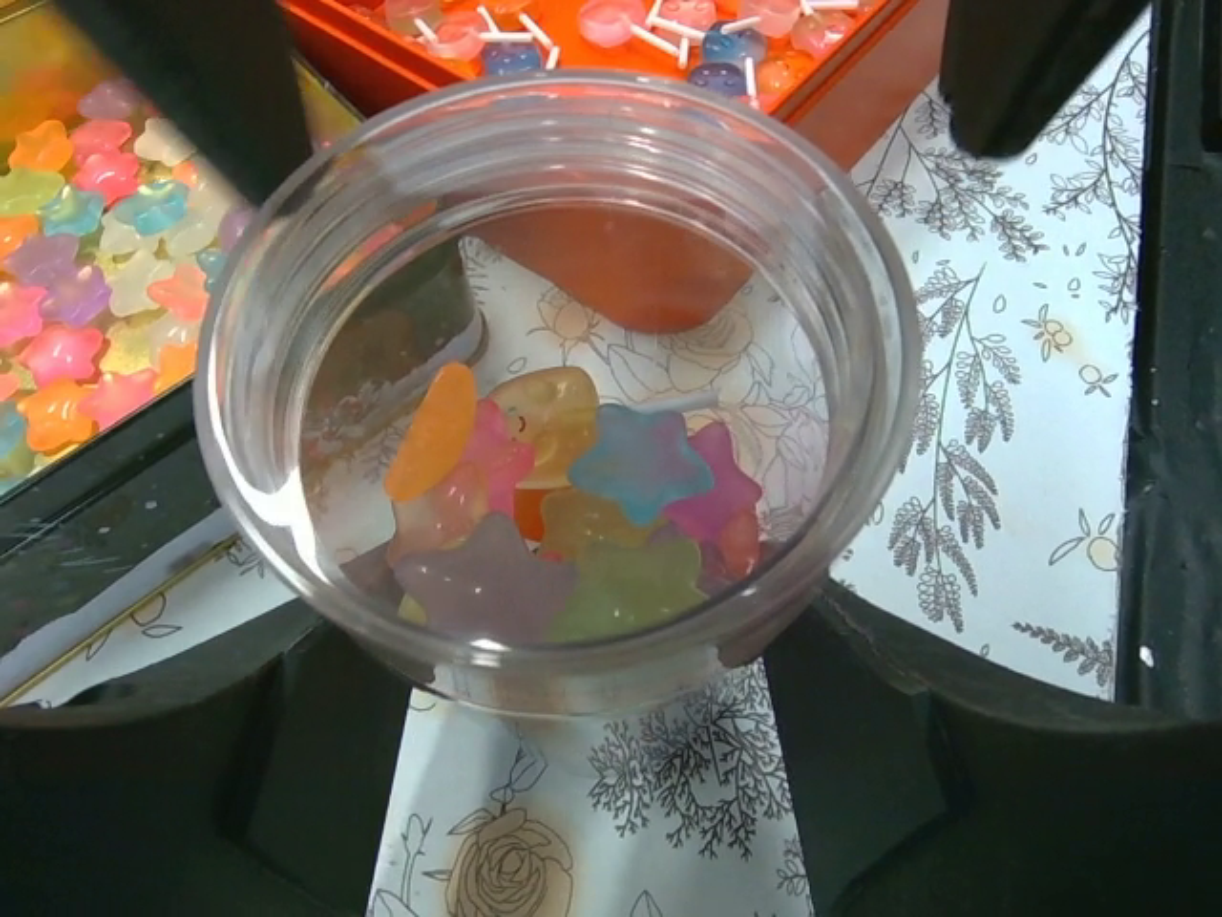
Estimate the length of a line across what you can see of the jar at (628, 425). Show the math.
Physical span ~ 6.5 cm
Edges: (287, 183), (828, 566)
Span in the image = sqrt((828 - 287)**2 + (566 - 183)**2) = 663 px
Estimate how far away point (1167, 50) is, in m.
0.26
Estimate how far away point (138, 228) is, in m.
0.23
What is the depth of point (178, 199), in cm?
22.8
